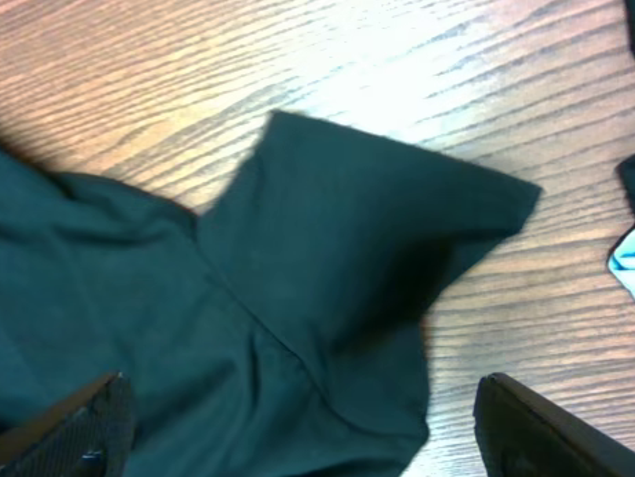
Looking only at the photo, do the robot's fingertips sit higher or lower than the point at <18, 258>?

lower

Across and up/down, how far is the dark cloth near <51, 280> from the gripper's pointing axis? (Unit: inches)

left by 6.8 inches and down by 3.3 inches

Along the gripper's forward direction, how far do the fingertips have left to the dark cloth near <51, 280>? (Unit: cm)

~19.0 centimetres

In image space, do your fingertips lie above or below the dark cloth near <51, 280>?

below

